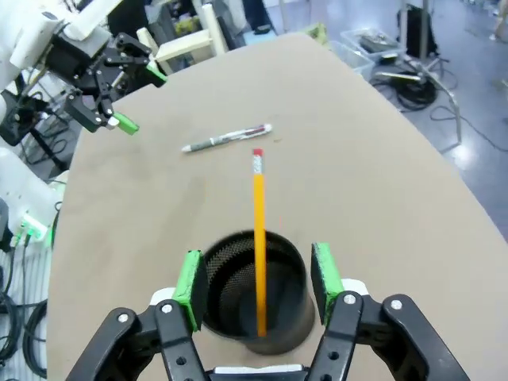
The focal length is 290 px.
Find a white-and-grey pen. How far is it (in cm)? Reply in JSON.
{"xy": [225, 138], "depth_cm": 42.2}
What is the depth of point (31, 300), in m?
0.508
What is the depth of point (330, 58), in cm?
51.0
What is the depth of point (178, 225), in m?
0.355
